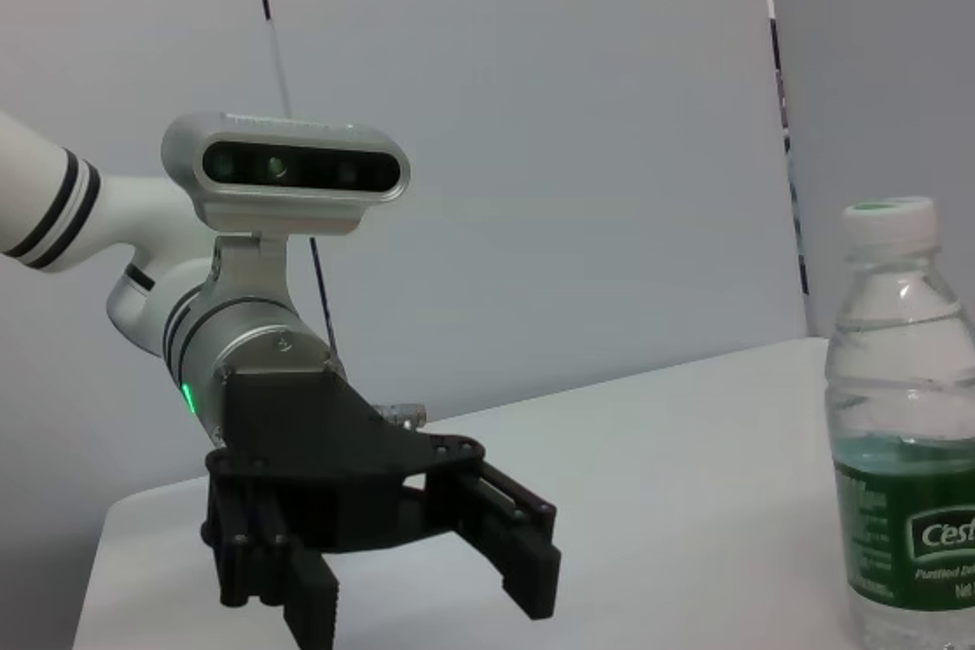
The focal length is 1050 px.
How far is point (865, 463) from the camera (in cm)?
40.0
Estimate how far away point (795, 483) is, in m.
0.616
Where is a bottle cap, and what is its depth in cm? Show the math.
Pixel: (895, 228)
Endpoints: (887, 200), (896, 256)
Span in pixels = sqrt((896 - 887)**2 + (256 - 200)**2) = 57 px
Physical span ~ 2.1 cm
Distance from the camera = focal length * physical span / span in pixels = 1050 * 2.1 / 57 = 38.7 cm
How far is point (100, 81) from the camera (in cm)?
80.2
